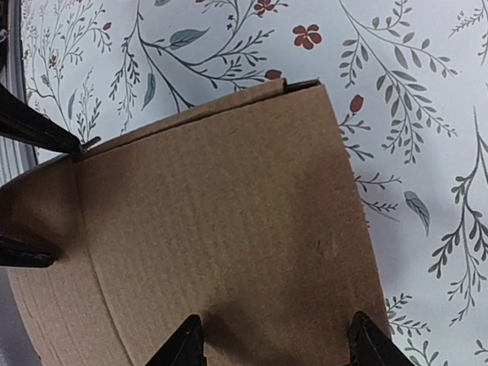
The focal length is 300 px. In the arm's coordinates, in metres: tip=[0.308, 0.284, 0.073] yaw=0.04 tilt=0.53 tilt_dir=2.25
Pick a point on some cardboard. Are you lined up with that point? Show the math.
Cardboard: at (219, 212)
Going straight down, the gripper lands at: (276, 328)
Gap right in the image ≈ -0.017 m
Gap up in the image ≈ 0.041 m
Image right, in the arm's axes = (cos(yaw), sin(yaw)) = (cos(0.04), sin(0.04)) = (0.999, 0.040)
Image up, in the arm's axes = (-sin(yaw), cos(yaw)) = (-0.040, 0.999)
Move = gap right × image right + gap up × image up = -0.017 × (0.999, 0.040) + 0.041 × (-0.040, 0.999) = (-0.019, 0.040) m
New position = tip + move = (0.308, 0.284) + (-0.019, 0.040) = (0.289, 0.324) m
Length of the move = √((-0.019)² + 0.040²) = 0.044 m
Lined up (within 0.02 m)? 0.044 ≥ 0.02, so no
